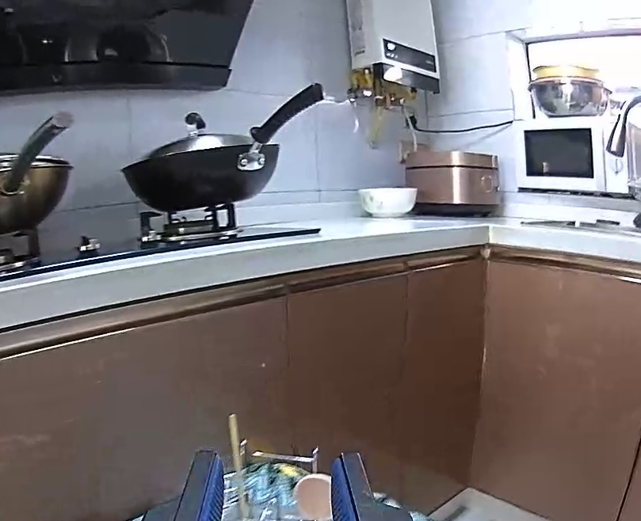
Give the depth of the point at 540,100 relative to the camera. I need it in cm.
147 centimeters.

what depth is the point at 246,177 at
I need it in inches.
35 inches.

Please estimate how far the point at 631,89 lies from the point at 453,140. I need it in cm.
70 centimeters.

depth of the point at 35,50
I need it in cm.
85 centimeters.

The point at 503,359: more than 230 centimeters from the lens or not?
No.

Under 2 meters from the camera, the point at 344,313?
Yes.

